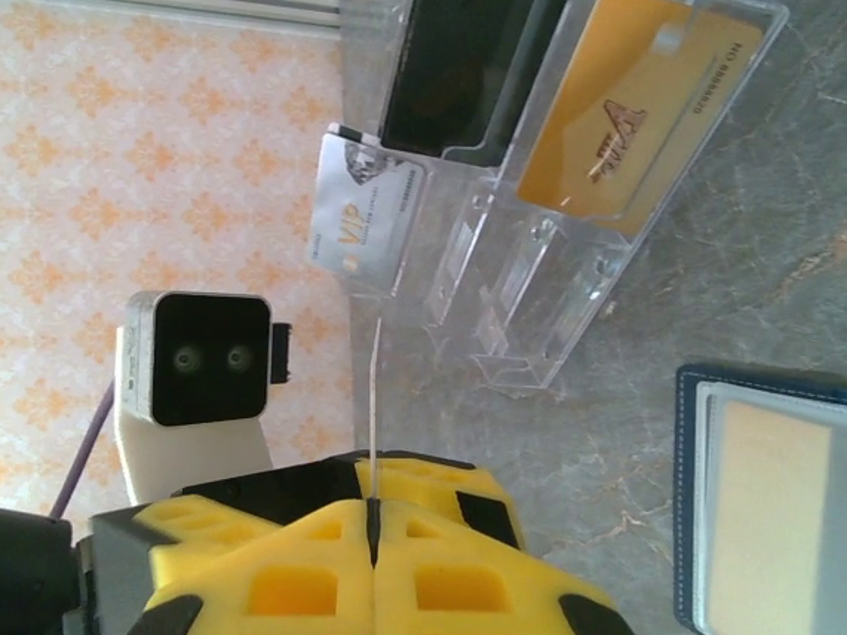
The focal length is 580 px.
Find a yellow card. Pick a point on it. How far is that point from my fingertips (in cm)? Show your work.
Where the fingertips would meet: pixel (380, 529), depth ≈ 9.3 cm
Yellow card: pixel (657, 64), depth ≈ 20.2 cm
Forward = object depth - fingertip depth = 20.2 - 9.3 = 10.9 cm
Right of the fingertips ≈ 9.8 cm
Down from the fingertips ≈ -12.2 cm
Straight-line distance = √(forward² + right² + down²) = √(10.9² + 9.8² + (-12.2)²) = 19.1 cm
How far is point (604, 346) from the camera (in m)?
0.272
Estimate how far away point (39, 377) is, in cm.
64.1
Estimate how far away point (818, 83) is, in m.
0.176
